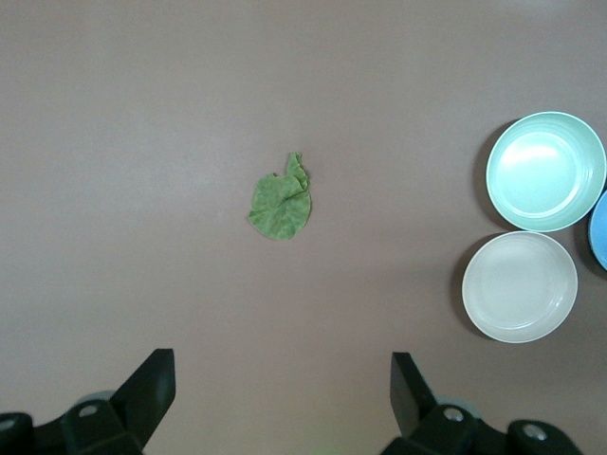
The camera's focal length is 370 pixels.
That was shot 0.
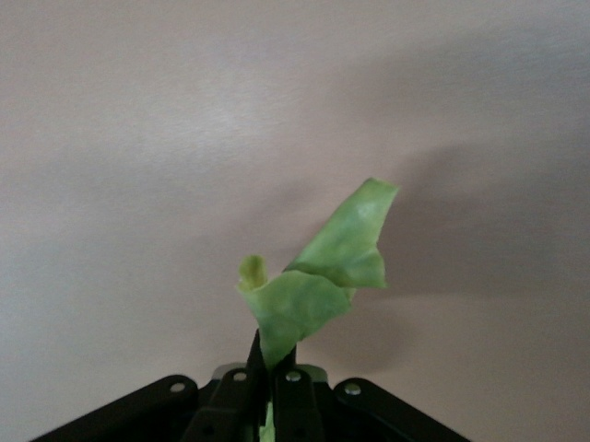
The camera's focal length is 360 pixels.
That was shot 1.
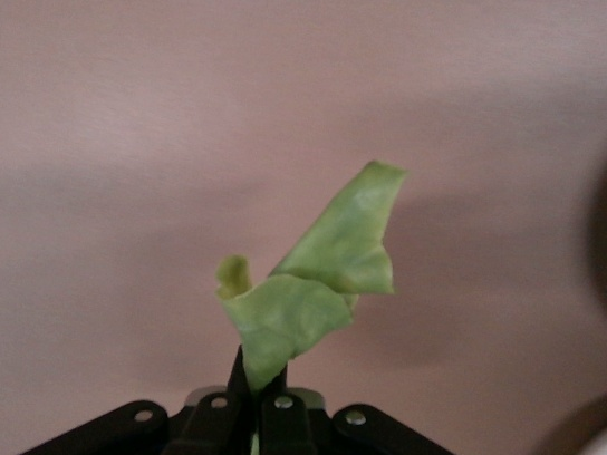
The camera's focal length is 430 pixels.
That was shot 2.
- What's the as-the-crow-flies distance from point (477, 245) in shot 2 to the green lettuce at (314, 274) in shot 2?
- Around 6.5 inches.
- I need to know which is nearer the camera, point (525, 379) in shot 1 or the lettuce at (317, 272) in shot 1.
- That's the lettuce at (317, 272) in shot 1.
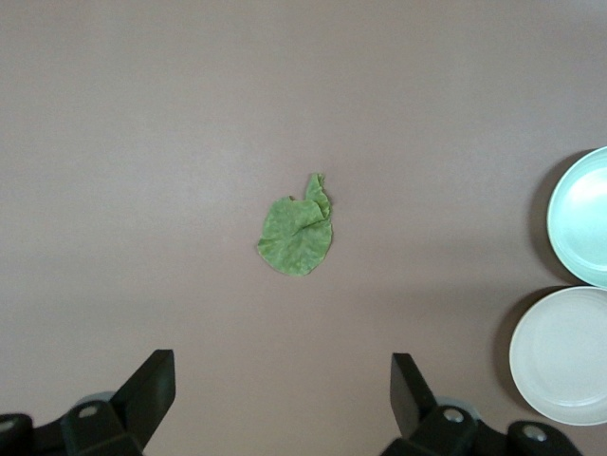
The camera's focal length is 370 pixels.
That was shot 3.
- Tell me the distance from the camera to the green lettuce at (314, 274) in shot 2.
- 5.2 inches from the camera.
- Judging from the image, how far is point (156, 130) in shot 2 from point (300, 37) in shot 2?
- 4.0 inches or so.
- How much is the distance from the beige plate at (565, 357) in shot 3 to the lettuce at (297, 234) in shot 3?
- 16.7 inches
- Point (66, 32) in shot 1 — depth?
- Somewhere near 7.5 inches.
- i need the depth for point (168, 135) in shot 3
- It's about 21.4 inches away.
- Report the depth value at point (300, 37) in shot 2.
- Estimated at 9.5 inches.
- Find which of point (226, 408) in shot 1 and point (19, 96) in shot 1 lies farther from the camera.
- Point (19, 96) in shot 1, I'd say.
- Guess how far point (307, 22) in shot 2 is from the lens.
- The camera is 9.4 inches from point (307, 22) in shot 2.
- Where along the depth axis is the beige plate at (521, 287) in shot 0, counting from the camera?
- Approximately 25.4 inches.
